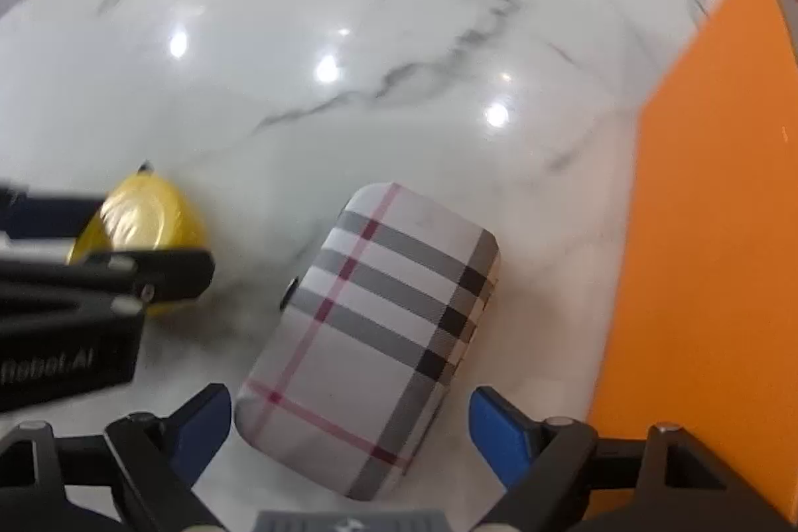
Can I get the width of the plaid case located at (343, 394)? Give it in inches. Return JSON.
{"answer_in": 2.3}
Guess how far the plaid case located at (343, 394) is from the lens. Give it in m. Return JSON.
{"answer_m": 0.140}
